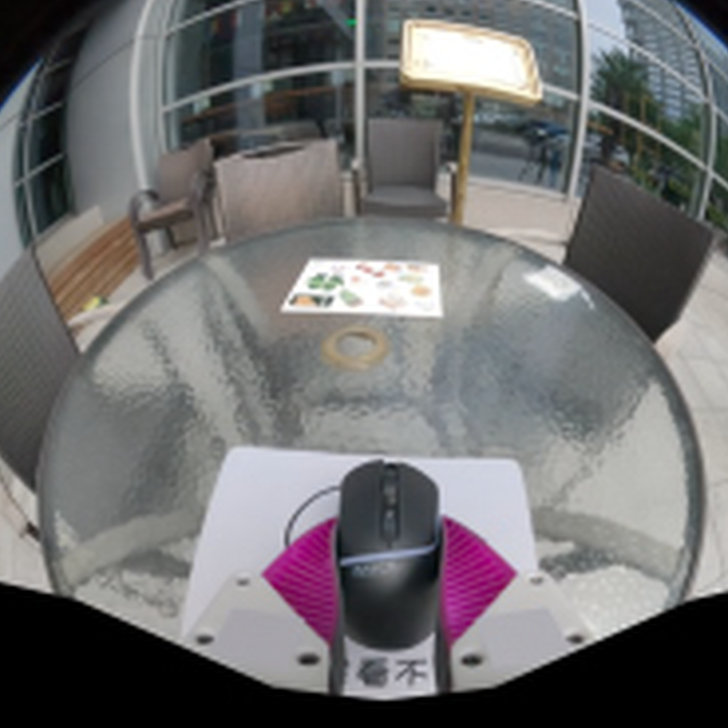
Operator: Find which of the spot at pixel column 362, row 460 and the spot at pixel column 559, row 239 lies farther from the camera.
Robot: the spot at pixel column 559, row 239
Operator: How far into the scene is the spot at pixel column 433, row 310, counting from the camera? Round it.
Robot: 45 cm
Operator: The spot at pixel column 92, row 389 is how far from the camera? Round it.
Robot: 37 cm
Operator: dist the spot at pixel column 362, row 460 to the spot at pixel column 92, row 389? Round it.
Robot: 40 cm
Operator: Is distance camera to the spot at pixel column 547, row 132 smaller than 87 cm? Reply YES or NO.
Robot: NO
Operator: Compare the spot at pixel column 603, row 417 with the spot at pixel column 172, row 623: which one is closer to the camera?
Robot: the spot at pixel column 172, row 623
